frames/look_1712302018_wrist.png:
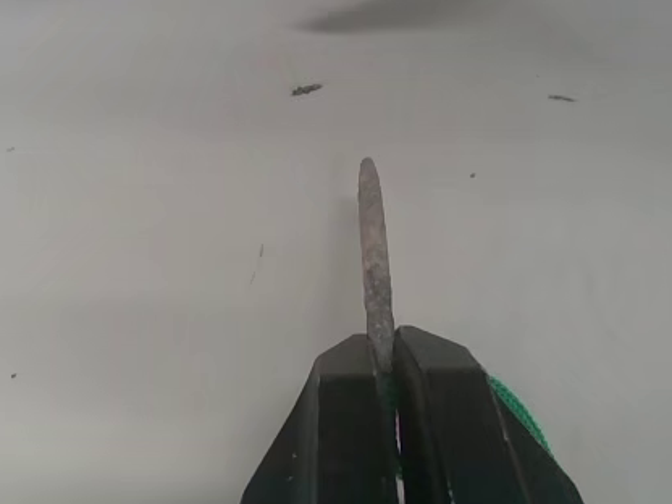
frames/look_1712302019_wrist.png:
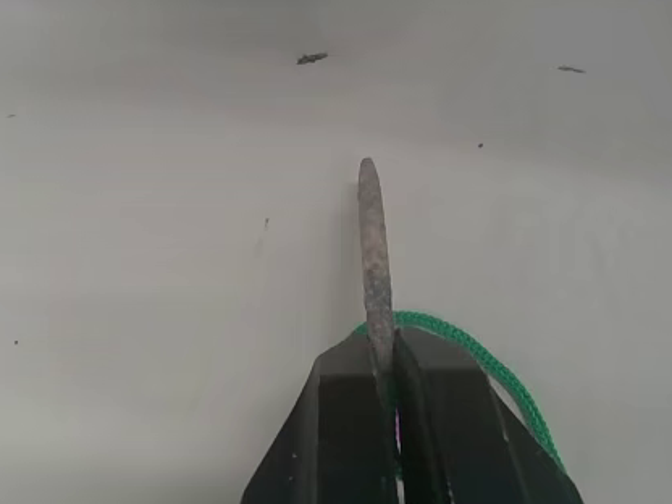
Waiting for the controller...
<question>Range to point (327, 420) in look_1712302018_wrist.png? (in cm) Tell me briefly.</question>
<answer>6.8cm, roughly.</answer>
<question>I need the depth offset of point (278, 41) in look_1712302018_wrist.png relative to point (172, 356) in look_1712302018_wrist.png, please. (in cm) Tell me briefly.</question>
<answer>By about 5.1cm.</answer>
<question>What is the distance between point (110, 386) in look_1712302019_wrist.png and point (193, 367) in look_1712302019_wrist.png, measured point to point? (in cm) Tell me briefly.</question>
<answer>Straight line: 1.4cm.</answer>
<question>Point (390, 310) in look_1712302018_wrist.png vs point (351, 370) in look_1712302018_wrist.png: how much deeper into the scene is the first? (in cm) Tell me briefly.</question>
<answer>Looks like 2.4cm.</answer>
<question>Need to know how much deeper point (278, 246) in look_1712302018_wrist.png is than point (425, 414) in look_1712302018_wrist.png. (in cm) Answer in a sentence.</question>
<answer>Point (278, 246) in look_1712302018_wrist.png is 5.8cm farther back.</answer>
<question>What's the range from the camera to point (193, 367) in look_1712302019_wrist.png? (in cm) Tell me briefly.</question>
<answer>Close to 10.6cm.</answer>
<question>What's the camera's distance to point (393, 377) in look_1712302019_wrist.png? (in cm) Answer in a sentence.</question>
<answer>The camera is 8.4cm from point (393, 377) in look_1712302019_wrist.png.</answer>
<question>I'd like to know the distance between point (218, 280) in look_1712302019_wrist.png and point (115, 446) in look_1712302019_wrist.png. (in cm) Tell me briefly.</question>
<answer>Straight line: 3.3cm.</answer>
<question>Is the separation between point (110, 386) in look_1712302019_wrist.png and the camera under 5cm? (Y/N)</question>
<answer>N</answer>
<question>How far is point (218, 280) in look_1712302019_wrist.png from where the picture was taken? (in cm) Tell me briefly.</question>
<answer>Depth: 11.5cm.</answer>
